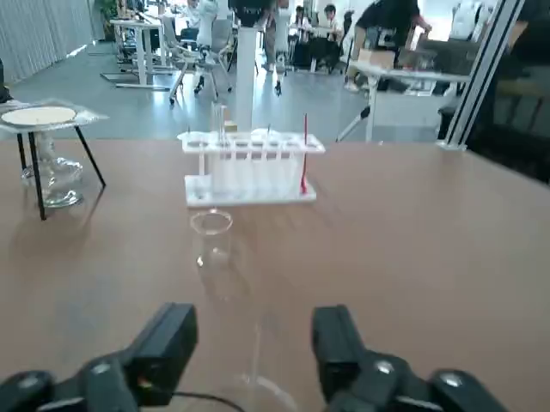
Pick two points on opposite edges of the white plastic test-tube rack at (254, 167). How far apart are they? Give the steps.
Physical size: about 11.8 cm
Edges: (251, 132), (252, 204)
Size in pixels = sqrt((252 - 251)^2 + (204 - 132)^2) = 72 px
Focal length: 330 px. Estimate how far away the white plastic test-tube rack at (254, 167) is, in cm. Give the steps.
Distance from the camera = focal length * physical size / size in pixels = 330 * 11.8 / 72 = 54.1 cm
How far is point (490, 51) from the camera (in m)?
0.796
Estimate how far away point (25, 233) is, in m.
0.434
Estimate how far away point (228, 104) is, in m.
3.904
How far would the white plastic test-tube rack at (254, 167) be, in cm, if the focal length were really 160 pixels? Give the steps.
Distance from the camera = focal length * physical size / size in pixels = 160 * 11.8 / 72 = 26.2 cm
